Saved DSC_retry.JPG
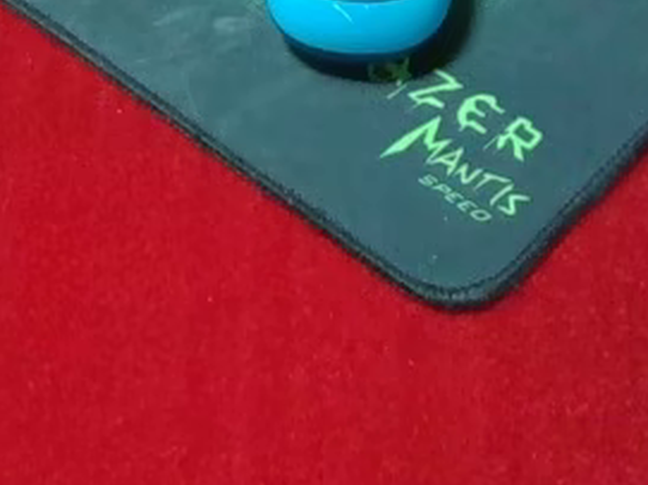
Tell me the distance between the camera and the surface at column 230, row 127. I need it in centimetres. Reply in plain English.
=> From where the picture was taken, the surface at column 230, row 127 is about 43.2cm away.
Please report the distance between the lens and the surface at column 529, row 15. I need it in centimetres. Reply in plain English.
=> The surface at column 529, row 15 has a depth from the camera of 46.0cm.
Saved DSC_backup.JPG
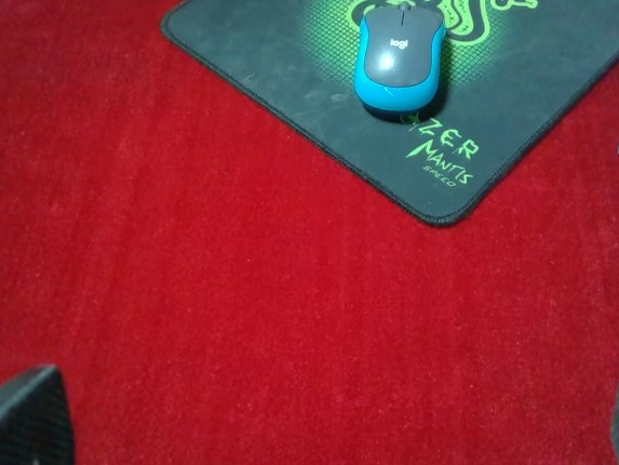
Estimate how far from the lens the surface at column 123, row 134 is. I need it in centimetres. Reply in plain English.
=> The camera is separated from the surface at column 123, row 134 by 44.5cm.
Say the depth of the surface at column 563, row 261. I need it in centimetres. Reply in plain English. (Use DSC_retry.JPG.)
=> The range from the camera to the surface at column 563, row 261 is 41.2cm.
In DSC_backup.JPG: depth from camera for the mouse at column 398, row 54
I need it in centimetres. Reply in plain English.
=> Looking through the camera, the mouse at column 398, row 54 is about 41.9cm away.
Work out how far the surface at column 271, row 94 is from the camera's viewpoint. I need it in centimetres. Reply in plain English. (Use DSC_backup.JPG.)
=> The distance between the lens and the surface at column 271, row 94 is 45.6cm.
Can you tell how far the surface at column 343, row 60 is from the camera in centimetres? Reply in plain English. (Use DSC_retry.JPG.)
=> The camera sees the surface at column 343, row 60 at a depth of 44.1cm.
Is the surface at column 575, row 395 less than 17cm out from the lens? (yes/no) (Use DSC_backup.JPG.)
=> yes
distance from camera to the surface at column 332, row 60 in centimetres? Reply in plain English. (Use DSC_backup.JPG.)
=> The surface at column 332, row 60 sits 46.9cm from the camera.
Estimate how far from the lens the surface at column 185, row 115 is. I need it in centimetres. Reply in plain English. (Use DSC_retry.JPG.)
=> In camera coordinates, the surface at column 185, row 115 has a depth of 43.5cm.
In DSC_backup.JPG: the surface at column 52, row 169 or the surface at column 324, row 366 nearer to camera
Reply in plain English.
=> The surface at column 52, row 169 and the surface at column 324, row 366 differ in depth, and the closer of them is the surface at column 324, row 366.
